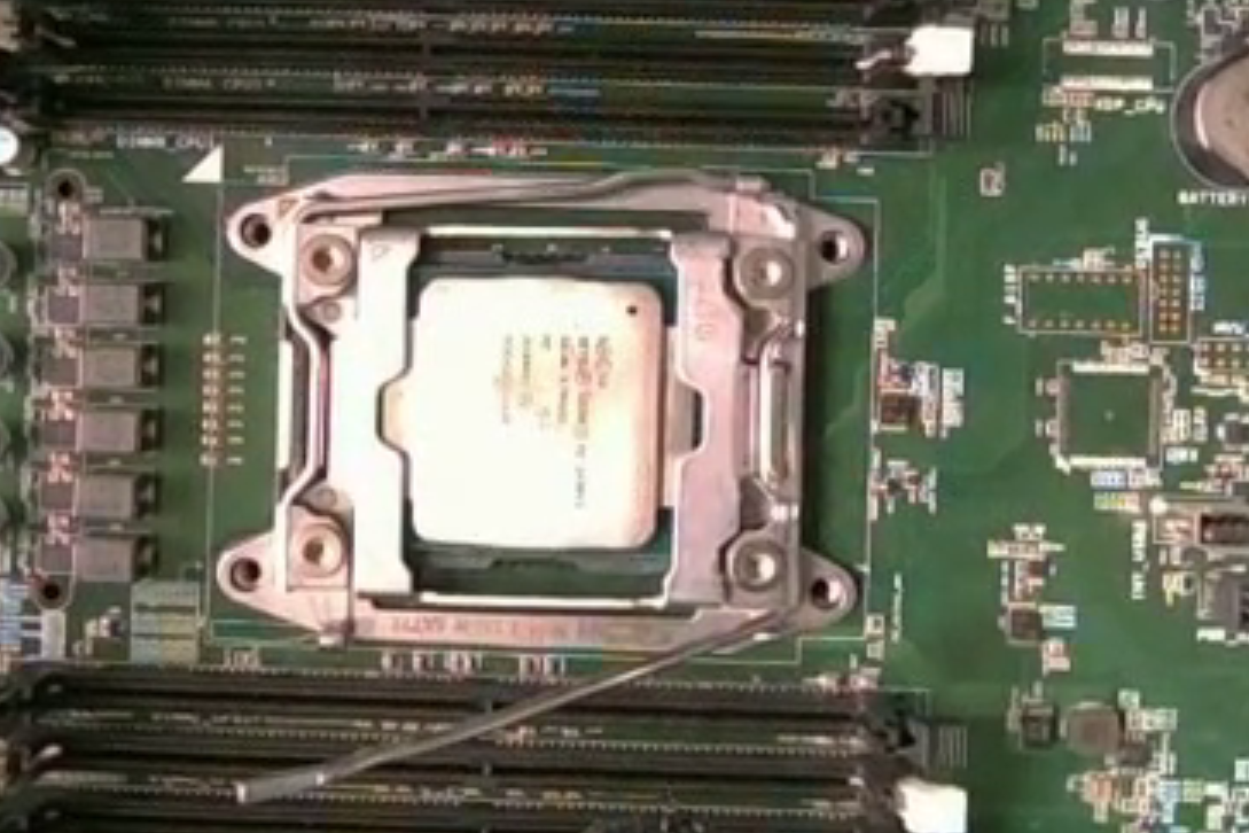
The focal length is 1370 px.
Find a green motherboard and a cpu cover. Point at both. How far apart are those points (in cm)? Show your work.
Green motherboard: pixel (1099, 597), depth ≈ 22.0 cm
Cpu cover: pixel (741, 411), depth ≈ 21.5 cm
Difference across the image ≈ 6.7 cm
Depth difference = 22.0 − 21.5 = 0.5 cm
Total distance = √(difference across the image² + depth difference²) = √(6.7² + 0.5²) = 6.7 cm
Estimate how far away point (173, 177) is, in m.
0.22
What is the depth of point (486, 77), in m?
0.22
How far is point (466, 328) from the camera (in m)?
0.21
